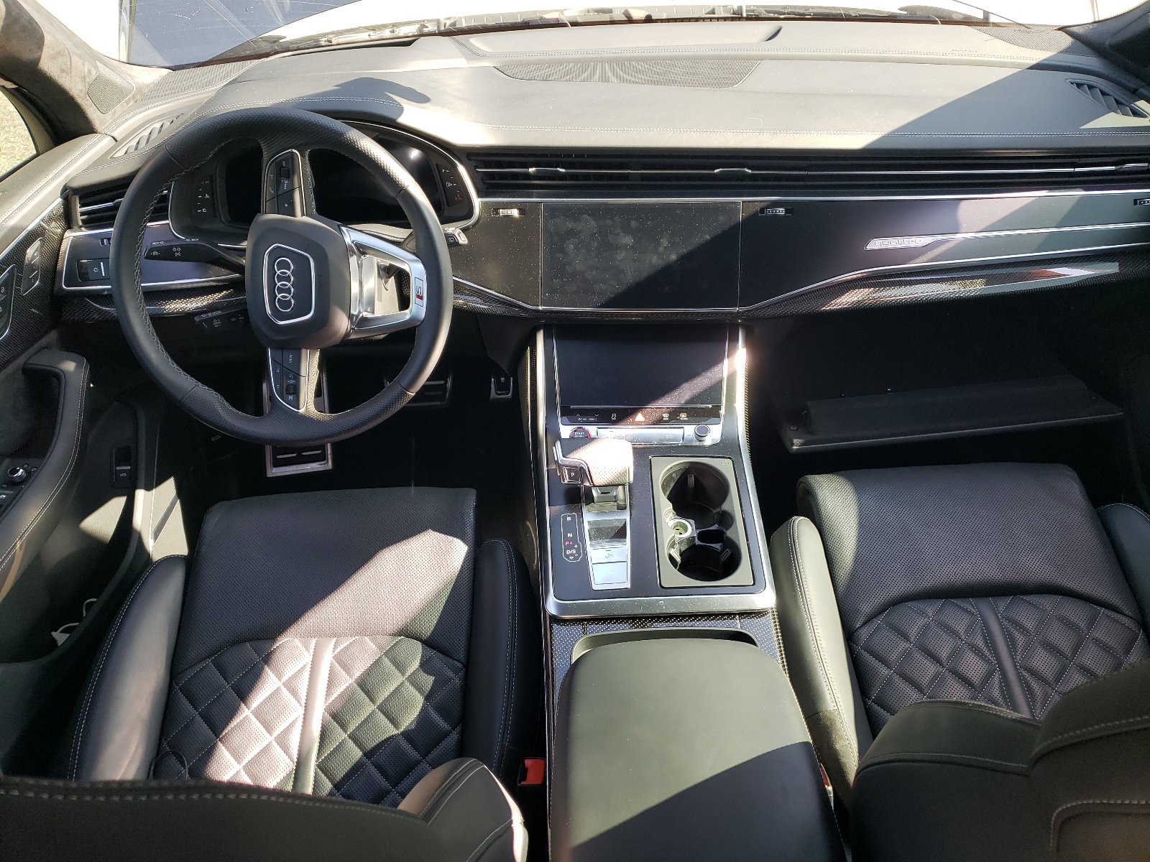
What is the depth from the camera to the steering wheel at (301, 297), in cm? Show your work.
Edge pixels: (110, 278), (452, 278)
Physical size parallel to the image plane ≈ 38.9 cm
Apparent size = 452 - 110 = 342 px
Focal length ≈ 860 px
Depth = focal length × physical size / apparent size = 860 × 38.9 / 342 = 97.8 cm
